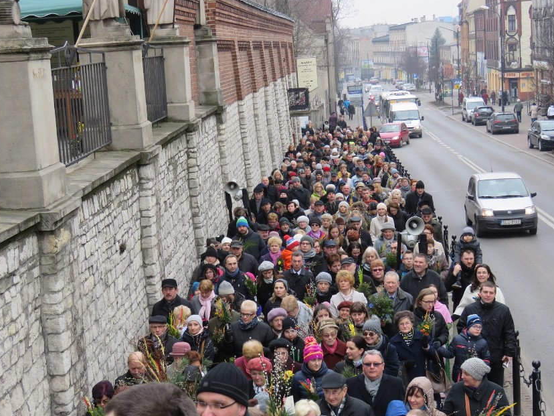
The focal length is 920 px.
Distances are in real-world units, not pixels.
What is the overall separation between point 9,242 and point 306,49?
2504 inches

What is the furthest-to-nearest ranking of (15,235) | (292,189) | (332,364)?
1. (292,189)
2. (332,364)
3. (15,235)

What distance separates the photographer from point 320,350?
27.3 ft

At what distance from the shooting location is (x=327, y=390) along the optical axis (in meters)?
7.26

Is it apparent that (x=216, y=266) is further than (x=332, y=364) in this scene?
Yes

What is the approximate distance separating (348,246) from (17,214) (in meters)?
7.09

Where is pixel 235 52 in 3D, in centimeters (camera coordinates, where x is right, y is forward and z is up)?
(-103, 2321, 390)

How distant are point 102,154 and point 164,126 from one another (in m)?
3.30

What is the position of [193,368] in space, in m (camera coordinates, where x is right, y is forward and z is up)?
(-0.74, 8.20, -1.42)

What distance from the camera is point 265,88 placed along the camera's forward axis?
30.6 m

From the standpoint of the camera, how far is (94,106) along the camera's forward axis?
11.0 metres

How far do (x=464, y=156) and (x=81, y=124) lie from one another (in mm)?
35840

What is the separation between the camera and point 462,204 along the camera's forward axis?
29.0 m

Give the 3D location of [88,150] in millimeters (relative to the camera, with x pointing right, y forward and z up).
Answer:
(-2145, 10518, 655)

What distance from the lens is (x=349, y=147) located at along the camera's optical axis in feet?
103

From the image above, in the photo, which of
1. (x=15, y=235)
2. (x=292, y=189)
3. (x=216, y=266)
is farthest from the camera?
(x=292, y=189)

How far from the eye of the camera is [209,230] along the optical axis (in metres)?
17.0

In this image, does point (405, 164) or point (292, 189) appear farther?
point (405, 164)

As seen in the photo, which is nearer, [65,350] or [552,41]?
[65,350]

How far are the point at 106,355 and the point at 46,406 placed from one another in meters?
1.87

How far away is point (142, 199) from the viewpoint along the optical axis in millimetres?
11652

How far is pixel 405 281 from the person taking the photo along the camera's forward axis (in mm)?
11888

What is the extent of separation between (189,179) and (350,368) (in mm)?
7641
